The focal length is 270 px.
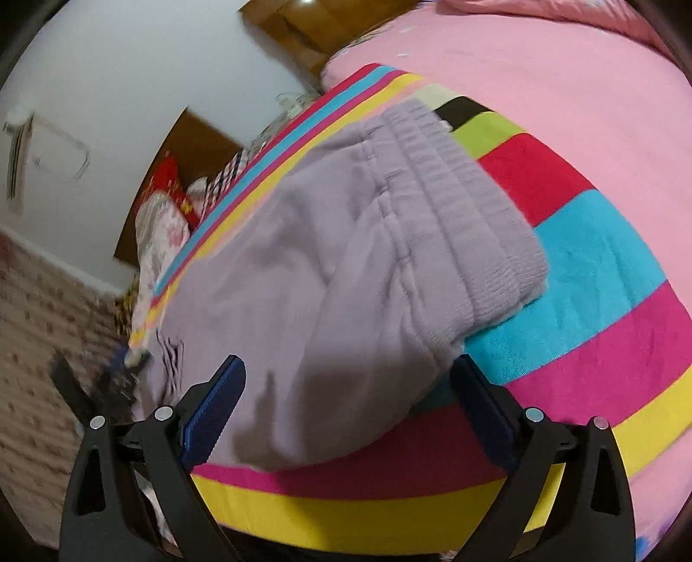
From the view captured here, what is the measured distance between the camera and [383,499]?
0.333 ft

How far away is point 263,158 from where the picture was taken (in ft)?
1.340

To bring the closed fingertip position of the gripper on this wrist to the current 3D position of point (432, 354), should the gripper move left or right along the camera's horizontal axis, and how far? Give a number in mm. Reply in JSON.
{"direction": "right", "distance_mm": 31}

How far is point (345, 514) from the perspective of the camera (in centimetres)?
10.7

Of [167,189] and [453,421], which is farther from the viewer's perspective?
[167,189]

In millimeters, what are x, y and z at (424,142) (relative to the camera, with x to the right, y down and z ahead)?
(47, -90, 143)

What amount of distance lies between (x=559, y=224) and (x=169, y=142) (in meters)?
1.816

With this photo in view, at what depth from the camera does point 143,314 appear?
126.6cm

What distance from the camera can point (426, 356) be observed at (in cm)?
9.7

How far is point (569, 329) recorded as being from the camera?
0.275 ft

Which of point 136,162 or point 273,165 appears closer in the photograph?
point 273,165

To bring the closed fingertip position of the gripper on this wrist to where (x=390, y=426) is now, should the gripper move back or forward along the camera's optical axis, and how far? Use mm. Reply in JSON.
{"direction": "back", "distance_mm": 24}

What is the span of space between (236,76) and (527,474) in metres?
1.695

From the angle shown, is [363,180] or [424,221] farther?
[363,180]

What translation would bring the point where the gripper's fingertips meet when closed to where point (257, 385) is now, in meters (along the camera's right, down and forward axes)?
(-0.065, 0.033, 0.043)

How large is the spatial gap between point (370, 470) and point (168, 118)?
5.965 feet

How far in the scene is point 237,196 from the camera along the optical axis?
0.402 metres

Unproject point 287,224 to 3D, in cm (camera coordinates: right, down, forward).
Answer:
(-4.8, -5.1, 20.4)

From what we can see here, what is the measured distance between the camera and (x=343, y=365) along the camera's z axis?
117 millimetres

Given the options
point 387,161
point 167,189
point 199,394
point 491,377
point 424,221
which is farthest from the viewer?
point 167,189

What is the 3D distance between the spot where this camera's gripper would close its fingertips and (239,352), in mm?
117

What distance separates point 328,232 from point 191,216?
1388mm

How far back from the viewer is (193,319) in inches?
11.84

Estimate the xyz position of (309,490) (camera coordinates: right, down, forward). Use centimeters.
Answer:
(-2.4, 12.3, 12.6)

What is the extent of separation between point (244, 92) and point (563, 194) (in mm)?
1628

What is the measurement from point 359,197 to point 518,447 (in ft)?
0.483

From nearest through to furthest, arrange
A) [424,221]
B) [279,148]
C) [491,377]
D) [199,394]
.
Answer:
[199,394]
[491,377]
[424,221]
[279,148]
